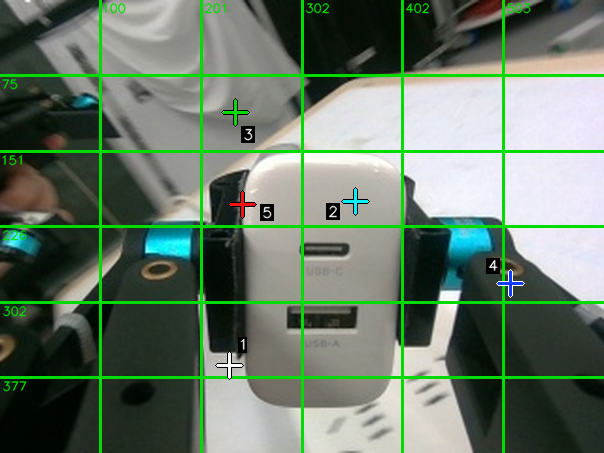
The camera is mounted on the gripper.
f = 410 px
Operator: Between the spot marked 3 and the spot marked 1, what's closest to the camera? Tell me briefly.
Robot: It's the spot marked 1.
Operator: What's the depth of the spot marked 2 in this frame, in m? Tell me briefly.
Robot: It's about 0.087 m away.
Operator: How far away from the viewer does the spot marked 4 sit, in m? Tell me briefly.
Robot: Depth: 0.075 m.
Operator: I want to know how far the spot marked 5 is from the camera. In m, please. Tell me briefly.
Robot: The spot marked 5 sits about 0.093 m away.
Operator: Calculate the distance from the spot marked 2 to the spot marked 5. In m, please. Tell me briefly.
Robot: Approximately 0.026 m.
